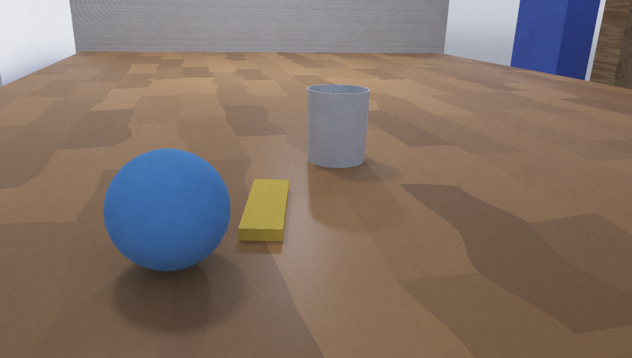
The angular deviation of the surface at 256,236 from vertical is 0 deg.
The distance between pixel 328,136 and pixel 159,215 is 20 cm.
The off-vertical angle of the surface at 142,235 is 0 deg.
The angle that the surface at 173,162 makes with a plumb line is 67 deg.
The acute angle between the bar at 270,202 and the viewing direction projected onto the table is 1 deg.
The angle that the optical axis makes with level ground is 19 deg.
